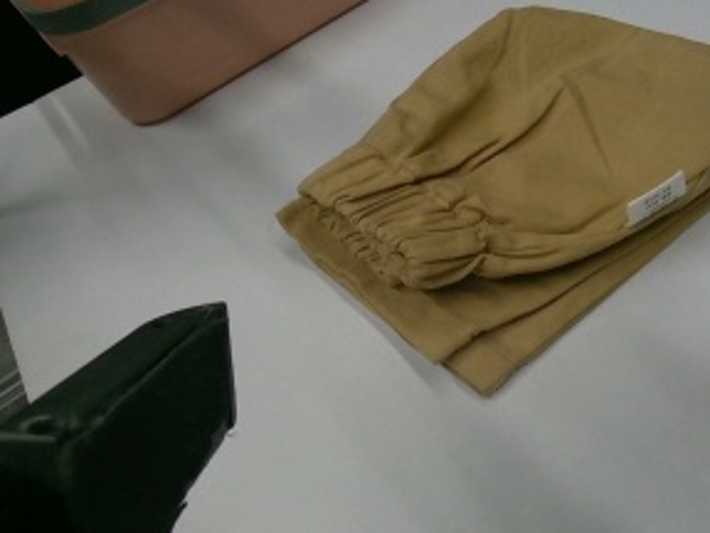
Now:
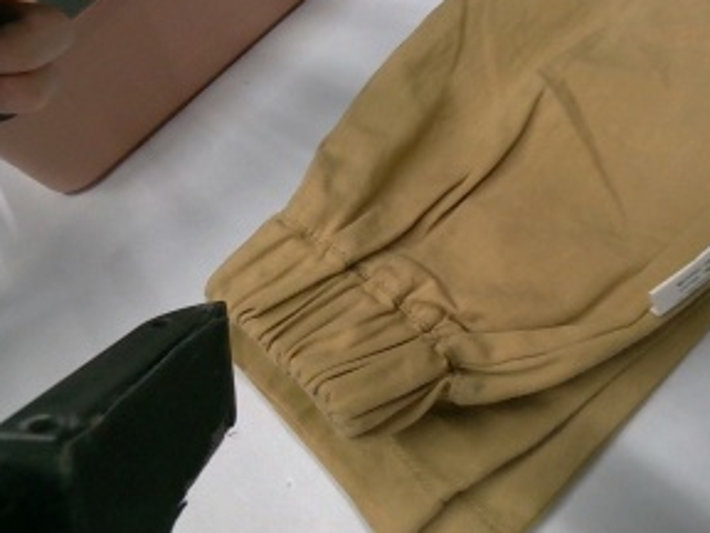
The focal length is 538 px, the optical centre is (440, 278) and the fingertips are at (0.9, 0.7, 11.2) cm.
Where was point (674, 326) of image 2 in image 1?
[638, 243]
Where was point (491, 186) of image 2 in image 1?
[519, 147]
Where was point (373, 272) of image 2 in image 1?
[433, 187]
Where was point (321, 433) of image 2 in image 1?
[379, 296]
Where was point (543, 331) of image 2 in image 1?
[551, 235]
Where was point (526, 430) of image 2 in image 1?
[531, 299]
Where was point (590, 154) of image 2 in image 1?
[591, 134]
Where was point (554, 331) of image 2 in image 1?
[559, 236]
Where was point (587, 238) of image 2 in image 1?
[585, 184]
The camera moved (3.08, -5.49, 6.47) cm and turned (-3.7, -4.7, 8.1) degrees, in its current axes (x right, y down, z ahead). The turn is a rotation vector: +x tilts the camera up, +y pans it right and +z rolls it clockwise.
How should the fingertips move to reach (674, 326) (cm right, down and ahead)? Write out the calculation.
Match in image 1: (638, 243)
Lens distortion: small
Without the rotation = (638, 243) rotated by (3.7, 4.7, -8.1) degrees = (682, 174)
Parallax in y = 174 - 326 = -152 px
Pixels from centre = 174 - 278 = -104 px
Depth = (focal length * move down - pixels from centre * move ahead) / parallax = (538 * (-5.49) - (-104) * 6.47) / (-152) = (-2953.62 - (-672.88)) / (-152) = -2280.74 / (-152) = 15.0 cm
Right of the camera = (x - centre x) * depth / focal length = (674 - 440) * 15.0 / 538 = 6.5 cm
Down from the camera = (y - centre y) * depth / focal length = (326 - 278) * 15.0 / 538 = 1.3 cm
From the fingertips = (right, down, depth) - fingertips = (6.5, 1.3, 15.0) - (0.9, 0.7, 11.2) = (5.6, 0.6, 3.8) cm
If I closed now, would that point be between the fingertips? no
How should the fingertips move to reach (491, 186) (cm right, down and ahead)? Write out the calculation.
Match in image 1: (519, 147)
Lens distortion: small
Without the rotation = (519, 147) rotated by (3.7, 4.7, -8.1) degrees = (544, 94)
Parallax in y = 94 - 186 = -92 px
Pixels from centre = 94 - 278 = -184 px
Depth = (focal length * move down - pixels from centre * move ahead) / parallax = (538 * (-5.49) - (-184) * 6.47) / (-92) = (-2953.62 - (-1190.48)) / (-92) = -1763.14 / (-92) = 19.2 cm
Right of the camera = (x - centre x) * depth / focal length = (491 - 440) * 19.2 / 538 = 1.8 cm
Down from the camera = (y - centre y) * depth / focal length = (186 - 278) * 19.2 / 538 = -3.3 cm
From the fingertips = (right, down, depth) - fingertips = (1.8, -3.3, 19.2) - (0.9, 0.7, 11.2) = (0.9, -4.0, 8.0) cm
If I closed now, would that point be between the fingertips? no
